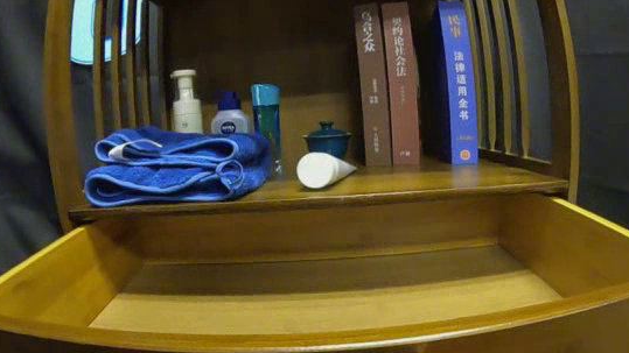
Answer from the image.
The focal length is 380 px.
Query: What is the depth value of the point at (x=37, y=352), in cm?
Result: ~12.7 cm
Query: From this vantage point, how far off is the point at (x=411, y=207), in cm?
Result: ~43.9 cm
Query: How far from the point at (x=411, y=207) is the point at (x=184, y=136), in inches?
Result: ~11.5 in
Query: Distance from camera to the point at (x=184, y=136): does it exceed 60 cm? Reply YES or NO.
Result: NO
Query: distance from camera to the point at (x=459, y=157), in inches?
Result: ~19.6 in
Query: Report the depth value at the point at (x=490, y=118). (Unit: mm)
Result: ~516 mm
